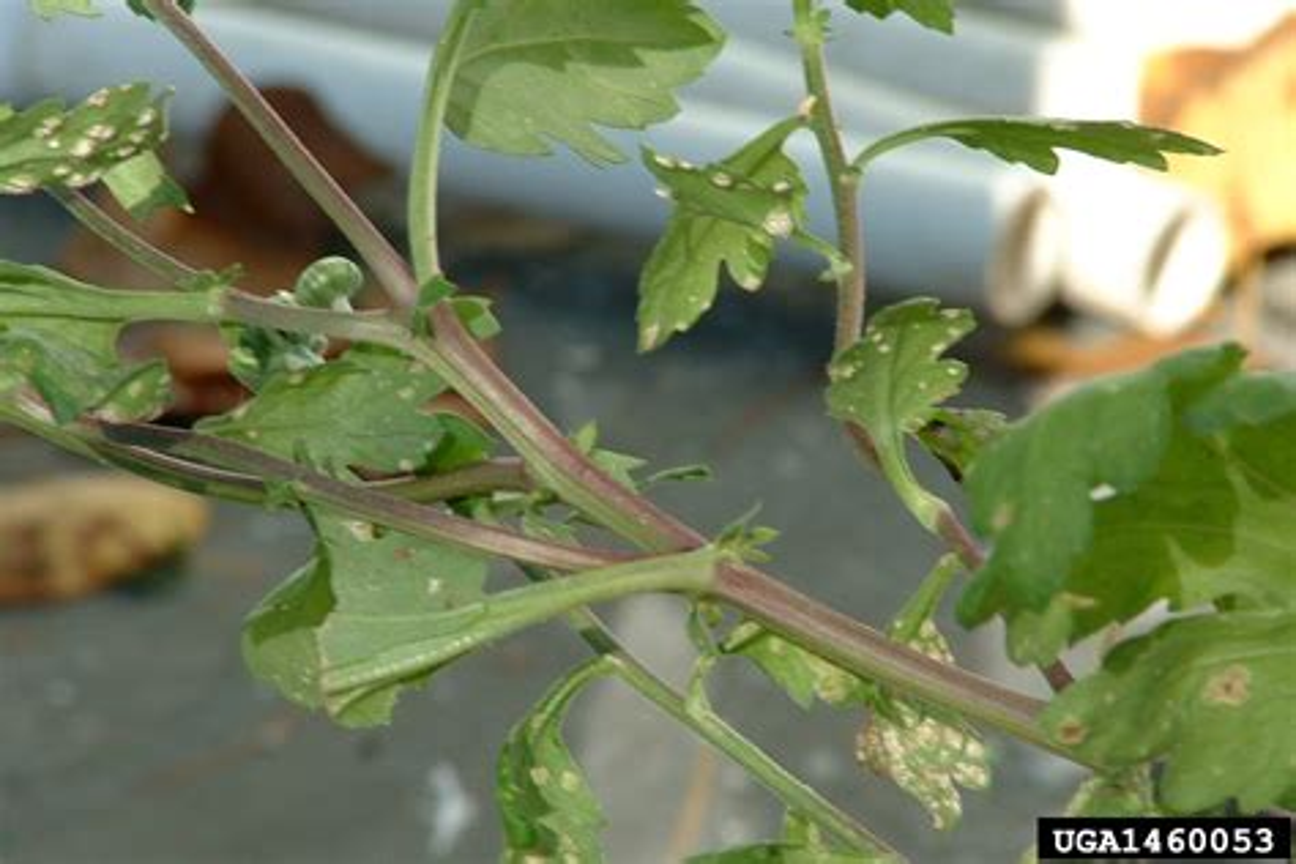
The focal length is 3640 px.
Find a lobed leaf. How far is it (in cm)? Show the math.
Position in the image: (1054, 140)
Edge pixels: (865, 151), (1220, 151)
Size in pixels = 1220 − 865 = 355 px
True size ≈ 4.6 cm
Depth = focal length × true size ÷ size in pixels = 3640 × 4.6 ÷ 355 = 47.2 cm
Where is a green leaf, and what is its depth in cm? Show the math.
Position in the image: (457, 630)
Edge pixels: (321, 657), (717, 553)
Size in pixels = √((717 − 321)² + (657 − 553)²) = 409 px
True size ≈ 5.0 cm
Depth = focal length × true size ÷ size in pixels = 3640 × 5.0 ÷ 409 = 44.5 cm
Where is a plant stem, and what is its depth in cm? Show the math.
Position in the image: (753, 581)
Edge pixels: (282, 307), (1070, 756)
Size in pixels = √((1070 − 282)² + (756 − 307)²) = 907 px
True size ≈ 10.8 cm
Depth = focal length × true size ÷ size in pixels = 3640 × 10.8 ÷ 907 = 43.3 cm
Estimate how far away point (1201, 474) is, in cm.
42.8
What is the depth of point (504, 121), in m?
0.489
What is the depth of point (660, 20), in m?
0.465
